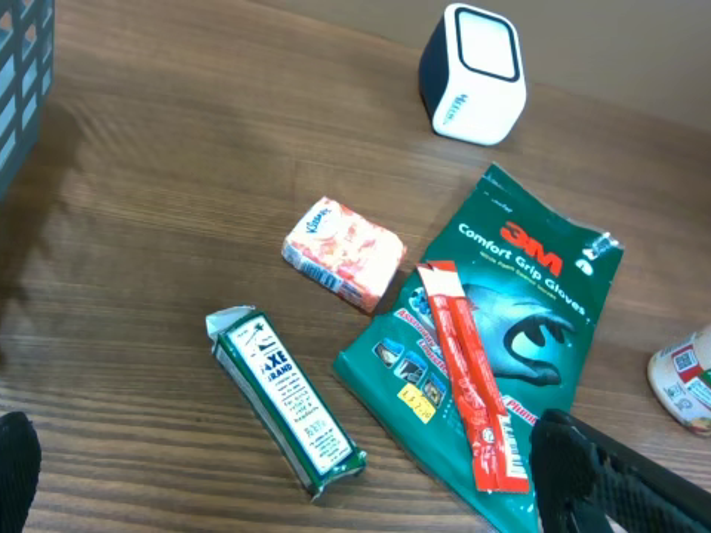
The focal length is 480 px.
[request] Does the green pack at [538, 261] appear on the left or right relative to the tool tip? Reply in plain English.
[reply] For the green pack at [538, 261], it's right.
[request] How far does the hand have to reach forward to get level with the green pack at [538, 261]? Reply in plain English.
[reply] Estimated 277 millimetres.
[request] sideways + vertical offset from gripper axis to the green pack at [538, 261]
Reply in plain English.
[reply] Move 202 millimetres right and 92 millimetres down.
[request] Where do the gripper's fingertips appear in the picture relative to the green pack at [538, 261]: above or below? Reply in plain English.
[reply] The gripper's fingertips appear below the green pack at [538, 261] in the picture.
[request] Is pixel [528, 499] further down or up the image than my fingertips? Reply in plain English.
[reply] In the image, pixel [528, 499] appears further down.
